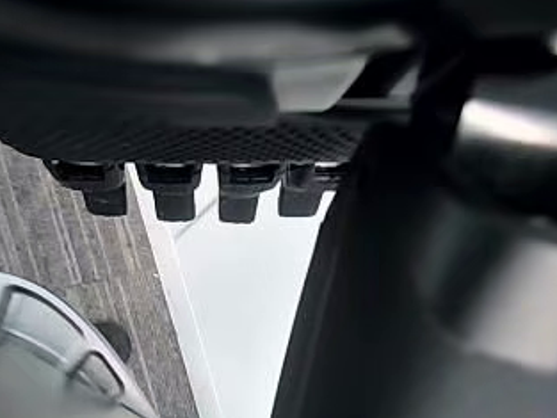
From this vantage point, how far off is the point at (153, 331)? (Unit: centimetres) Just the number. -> 60.9
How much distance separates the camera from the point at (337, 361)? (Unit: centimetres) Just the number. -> 5.5
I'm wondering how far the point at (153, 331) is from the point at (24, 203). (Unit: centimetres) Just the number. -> 21.0
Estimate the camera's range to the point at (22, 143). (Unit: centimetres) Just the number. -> 7.4
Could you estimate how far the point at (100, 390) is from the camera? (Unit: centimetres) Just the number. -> 12.5
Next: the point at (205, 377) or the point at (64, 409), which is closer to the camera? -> point at (64, 409)
